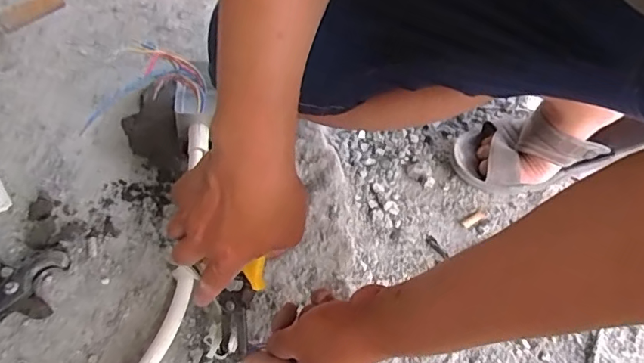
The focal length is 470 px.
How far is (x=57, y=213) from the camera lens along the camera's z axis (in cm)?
55.5

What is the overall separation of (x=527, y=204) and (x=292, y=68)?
0.407m

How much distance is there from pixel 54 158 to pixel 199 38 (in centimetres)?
30.6

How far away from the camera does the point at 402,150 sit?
0.643 m

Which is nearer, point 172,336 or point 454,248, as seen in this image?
point 172,336

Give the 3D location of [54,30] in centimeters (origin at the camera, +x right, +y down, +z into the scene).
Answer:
(-45.0, -25.1, 81.6)

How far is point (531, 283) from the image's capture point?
0.822 feet

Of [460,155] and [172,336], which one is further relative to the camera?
[460,155]

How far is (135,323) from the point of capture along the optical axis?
1.529 ft

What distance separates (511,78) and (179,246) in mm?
297

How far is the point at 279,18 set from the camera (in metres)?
0.300

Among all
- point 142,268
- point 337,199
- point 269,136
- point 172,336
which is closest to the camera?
point 269,136

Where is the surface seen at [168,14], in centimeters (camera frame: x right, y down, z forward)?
(-26.7, -28.8, 84.6)

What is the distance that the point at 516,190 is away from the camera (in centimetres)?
59.7

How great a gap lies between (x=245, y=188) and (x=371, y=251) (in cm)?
25.4

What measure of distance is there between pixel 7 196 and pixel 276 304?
363 mm

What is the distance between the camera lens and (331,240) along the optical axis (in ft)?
1.744

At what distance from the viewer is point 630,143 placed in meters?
0.554

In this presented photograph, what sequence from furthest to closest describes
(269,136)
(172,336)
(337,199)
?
1. (337,199)
2. (172,336)
3. (269,136)

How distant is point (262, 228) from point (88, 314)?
0.264 meters

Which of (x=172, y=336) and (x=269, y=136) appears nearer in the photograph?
(x=269, y=136)

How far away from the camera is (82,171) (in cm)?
60.4

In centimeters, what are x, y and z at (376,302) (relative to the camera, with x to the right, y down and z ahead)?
(4.0, 8.8, 33.5)
